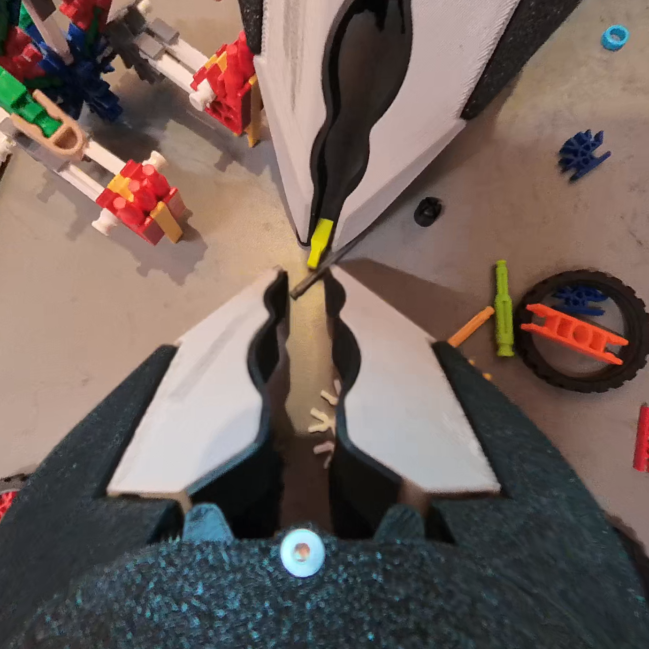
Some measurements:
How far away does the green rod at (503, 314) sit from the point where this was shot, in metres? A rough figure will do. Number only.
0.15
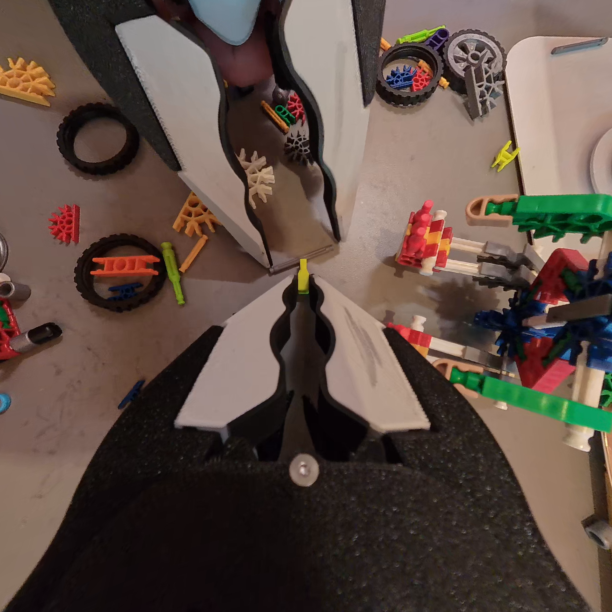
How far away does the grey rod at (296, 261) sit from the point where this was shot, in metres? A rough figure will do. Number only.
0.16
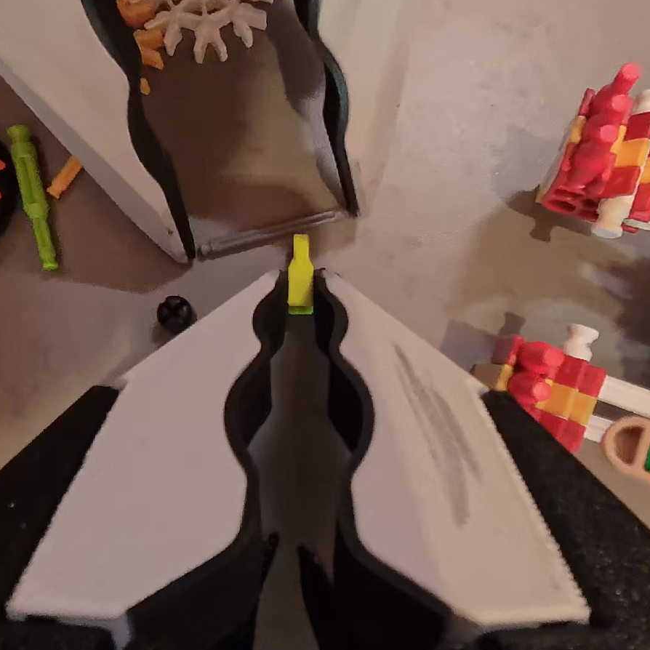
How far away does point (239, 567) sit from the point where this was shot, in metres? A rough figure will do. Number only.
0.07
